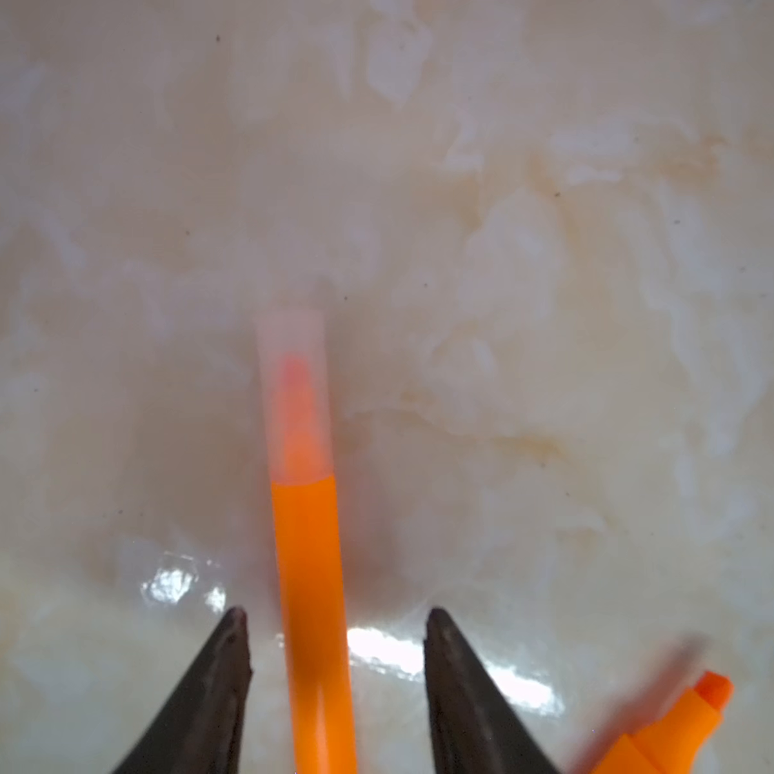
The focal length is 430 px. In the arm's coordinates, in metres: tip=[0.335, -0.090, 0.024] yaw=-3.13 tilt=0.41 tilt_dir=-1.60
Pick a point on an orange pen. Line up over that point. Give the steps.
Orange pen: pixel (309, 604)
Where the gripper would land: (329, 626)
Offset right in the image ≈ -0.005 m
Offset up in the image ≈ 0.005 m
Image right, in the arm's axes = (cos(yaw), sin(yaw)) = (cos(-3.13), sin(-3.13)) = (-1.000, -0.012)
Image up, in the arm's axes = (-sin(yaw), cos(yaw)) = (0.012, -1.000)
Move = offset right × image right + offset up × image up = -0.005 × (-1.000, -0.012) + 0.005 × (0.012, -1.000) = (0.005, -0.005) m
Goal = tip + move = (0.335, -0.090) + (0.005, -0.005) = (0.340, -0.095) m
Distance to move = √(0.005² + (-0.005)²) = 0.007 m
Lined up already (within 0.02 m)? 0.007 < 0.02, so yes
